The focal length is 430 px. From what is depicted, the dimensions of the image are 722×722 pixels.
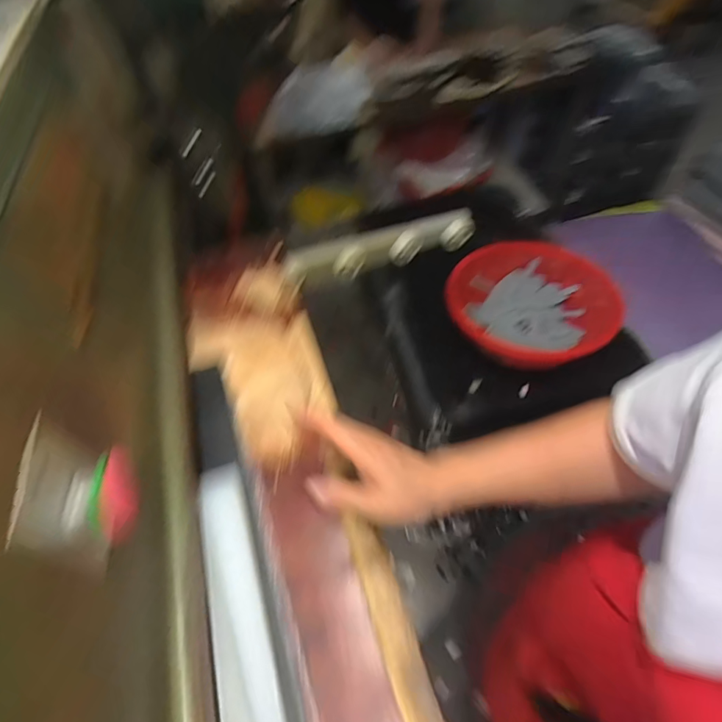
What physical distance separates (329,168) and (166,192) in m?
0.802

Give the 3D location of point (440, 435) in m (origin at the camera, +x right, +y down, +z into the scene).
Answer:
(0.197, 0.185, 1.074)

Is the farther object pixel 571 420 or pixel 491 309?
pixel 491 309

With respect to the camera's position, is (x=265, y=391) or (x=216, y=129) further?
(x=216, y=129)

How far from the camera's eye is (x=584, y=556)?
18.46 inches

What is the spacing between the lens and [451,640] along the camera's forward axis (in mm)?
1076

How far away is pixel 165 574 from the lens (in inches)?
15.69

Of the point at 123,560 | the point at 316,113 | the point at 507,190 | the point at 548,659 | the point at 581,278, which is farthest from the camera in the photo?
the point at 507,190

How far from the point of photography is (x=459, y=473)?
0.372 m

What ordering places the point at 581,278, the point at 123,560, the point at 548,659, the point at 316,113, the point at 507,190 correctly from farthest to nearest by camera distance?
the point at 507,190 > the point at 316,113 > the point at 581,278 > the point at 548,659 > the point at 123,560

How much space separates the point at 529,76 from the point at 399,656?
5.223 ft

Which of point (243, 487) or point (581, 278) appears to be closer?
point (243, 487)

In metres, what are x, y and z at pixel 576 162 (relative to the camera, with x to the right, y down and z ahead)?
(0.829, -0.763, 1.674)

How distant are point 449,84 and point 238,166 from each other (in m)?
0.683

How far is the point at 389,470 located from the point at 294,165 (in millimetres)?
1275

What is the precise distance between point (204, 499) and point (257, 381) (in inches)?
6.56

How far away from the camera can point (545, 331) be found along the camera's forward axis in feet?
3.618

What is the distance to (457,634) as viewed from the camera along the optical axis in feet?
3.552

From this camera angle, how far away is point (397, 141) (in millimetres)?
1523

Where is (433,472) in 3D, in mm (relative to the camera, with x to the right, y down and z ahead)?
(62, 95, 372)

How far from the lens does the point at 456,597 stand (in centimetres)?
111.6

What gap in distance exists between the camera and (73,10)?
565mm

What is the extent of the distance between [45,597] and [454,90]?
4.890 ft
